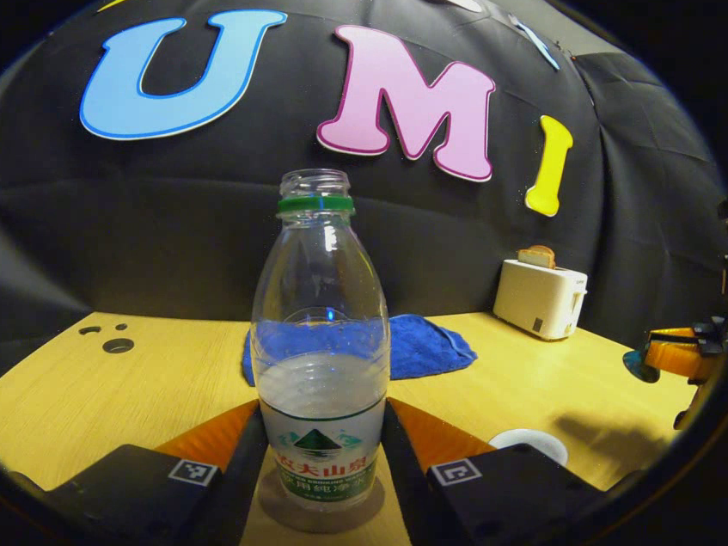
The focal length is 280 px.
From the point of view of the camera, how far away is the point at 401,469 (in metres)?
0.079

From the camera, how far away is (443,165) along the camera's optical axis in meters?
0.438

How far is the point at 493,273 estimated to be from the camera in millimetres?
604

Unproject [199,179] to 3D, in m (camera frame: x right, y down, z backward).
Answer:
(-0.219, -0.149, -0.313)

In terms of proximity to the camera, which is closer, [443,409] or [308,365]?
[308,365]

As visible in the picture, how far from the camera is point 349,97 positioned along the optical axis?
0.337 metres

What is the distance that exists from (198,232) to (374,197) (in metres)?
0.273

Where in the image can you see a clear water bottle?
(320, 340)

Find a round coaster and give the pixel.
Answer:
(361, 512)

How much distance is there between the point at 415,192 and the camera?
444 mm

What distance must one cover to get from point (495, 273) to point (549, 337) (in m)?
0.217

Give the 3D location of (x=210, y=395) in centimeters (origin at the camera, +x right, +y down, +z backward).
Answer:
(-16.6, 15.7, -24.7)

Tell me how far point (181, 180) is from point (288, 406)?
0.367 metres

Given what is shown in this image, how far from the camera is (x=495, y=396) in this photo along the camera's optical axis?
304mm

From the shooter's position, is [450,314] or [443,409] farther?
[450,314]

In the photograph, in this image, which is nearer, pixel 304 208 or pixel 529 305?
pixel 304 208

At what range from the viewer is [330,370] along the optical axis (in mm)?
93

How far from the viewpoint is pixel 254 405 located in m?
0.118

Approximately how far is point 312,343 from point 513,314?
619 millimetres
